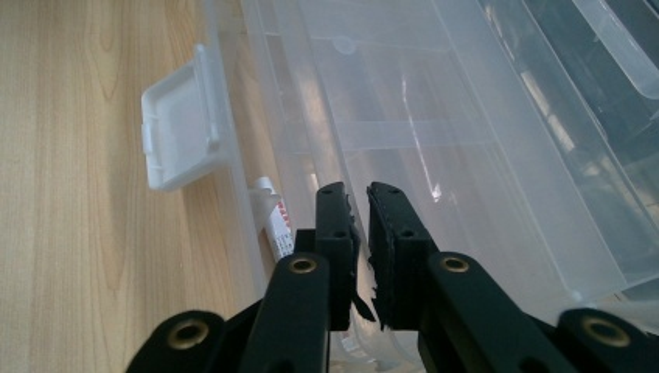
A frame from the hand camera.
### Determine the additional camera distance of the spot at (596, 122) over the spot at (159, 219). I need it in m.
about 0.047 m

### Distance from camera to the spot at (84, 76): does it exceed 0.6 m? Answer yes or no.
no

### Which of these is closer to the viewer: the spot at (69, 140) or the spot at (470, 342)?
the spot at (470, 342)

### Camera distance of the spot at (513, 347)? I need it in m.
about 0.049 m

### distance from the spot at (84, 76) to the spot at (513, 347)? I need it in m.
about 0.315 m

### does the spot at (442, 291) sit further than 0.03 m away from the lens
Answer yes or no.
yes

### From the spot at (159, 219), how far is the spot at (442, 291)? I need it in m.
about 0.217 m

